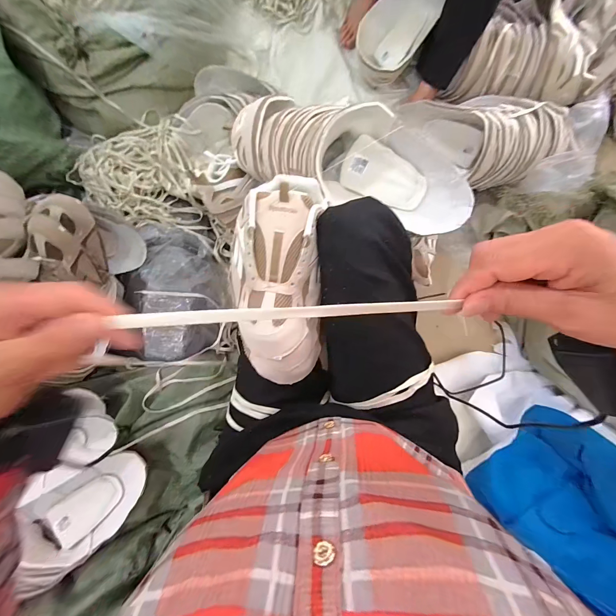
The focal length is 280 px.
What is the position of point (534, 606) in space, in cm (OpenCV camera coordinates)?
(10.0, 13.2, 12.7)

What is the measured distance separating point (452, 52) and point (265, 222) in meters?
0.77

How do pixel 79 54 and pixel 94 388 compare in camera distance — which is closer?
pixel 94 388

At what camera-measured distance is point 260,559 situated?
0.16 metres

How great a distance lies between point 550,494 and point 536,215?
1.917ft

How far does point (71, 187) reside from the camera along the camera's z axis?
78.7 cm

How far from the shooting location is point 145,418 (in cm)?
62.3

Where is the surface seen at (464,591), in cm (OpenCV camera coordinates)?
(7.2, 13.1, 13.2)

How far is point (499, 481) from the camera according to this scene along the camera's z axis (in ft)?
1.87

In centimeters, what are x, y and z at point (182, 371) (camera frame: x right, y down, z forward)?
(-29.7, 15.0, 66.6)

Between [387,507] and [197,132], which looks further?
[197,132]

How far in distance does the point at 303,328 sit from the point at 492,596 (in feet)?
0.88

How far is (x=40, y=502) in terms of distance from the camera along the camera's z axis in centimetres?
53.2

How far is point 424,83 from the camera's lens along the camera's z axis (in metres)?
0.74

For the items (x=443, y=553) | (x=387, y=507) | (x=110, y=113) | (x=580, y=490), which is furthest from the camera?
(x=110, y=113)

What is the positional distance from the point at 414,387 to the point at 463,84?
0.82 meters

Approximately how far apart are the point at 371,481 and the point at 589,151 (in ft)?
3.00

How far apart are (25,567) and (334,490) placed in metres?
0.69

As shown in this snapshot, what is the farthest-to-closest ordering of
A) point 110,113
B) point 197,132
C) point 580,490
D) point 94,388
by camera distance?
point 110,113, point 197,132, point 94,388, point 580,490

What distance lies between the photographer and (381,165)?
1.449ft

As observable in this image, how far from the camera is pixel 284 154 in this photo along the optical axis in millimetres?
454

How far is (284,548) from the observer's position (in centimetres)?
16.5

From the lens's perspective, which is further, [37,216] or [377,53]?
[377,53]
